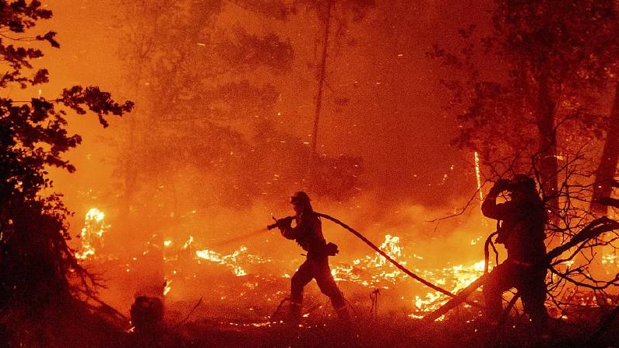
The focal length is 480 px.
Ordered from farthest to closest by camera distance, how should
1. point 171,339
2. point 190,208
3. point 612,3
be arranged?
point 190,208
point 612,3
point 171,339

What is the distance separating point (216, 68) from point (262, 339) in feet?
55.4

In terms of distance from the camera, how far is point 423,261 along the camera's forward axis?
17.6 meters

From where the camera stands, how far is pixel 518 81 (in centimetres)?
1220

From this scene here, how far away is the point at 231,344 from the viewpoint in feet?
20.8

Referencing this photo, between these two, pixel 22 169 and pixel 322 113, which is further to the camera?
pixel 322 113

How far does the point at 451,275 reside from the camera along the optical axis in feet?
49.7

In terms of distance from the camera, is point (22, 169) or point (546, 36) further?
point (546, 36)

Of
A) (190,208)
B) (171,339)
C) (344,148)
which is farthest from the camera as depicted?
(344,148)

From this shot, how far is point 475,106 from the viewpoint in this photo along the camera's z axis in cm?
1262

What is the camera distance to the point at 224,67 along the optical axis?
21404 mm

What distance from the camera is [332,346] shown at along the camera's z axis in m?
6.02

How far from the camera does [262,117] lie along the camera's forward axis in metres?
24.9

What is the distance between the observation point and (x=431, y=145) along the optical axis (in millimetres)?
25814

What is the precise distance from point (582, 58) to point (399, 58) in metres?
18.0

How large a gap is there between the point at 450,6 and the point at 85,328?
25.1 metres

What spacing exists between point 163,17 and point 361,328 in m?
17.7

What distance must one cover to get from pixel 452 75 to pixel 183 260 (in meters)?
18.1

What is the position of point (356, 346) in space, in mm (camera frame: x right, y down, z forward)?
(598, 2202, 6074)

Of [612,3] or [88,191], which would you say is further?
[88,191]

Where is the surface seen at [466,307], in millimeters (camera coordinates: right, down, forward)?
(3020, 2571, 9027)

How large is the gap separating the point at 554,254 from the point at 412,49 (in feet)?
79.9

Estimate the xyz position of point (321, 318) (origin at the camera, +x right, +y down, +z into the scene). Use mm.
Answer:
(212, 2400, 7949)
